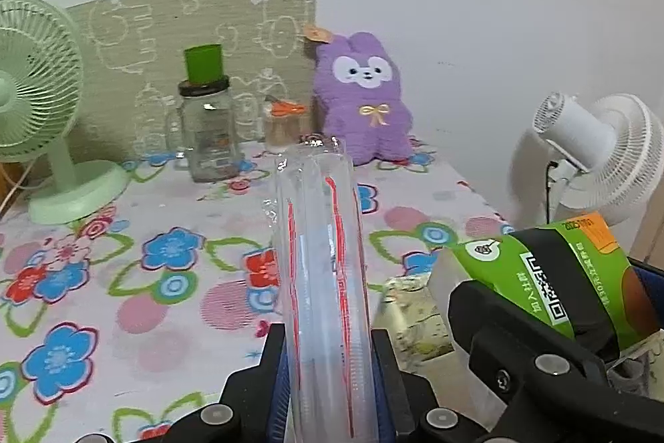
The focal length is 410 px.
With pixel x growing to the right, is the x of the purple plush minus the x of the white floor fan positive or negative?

negative

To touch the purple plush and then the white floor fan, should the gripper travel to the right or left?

right

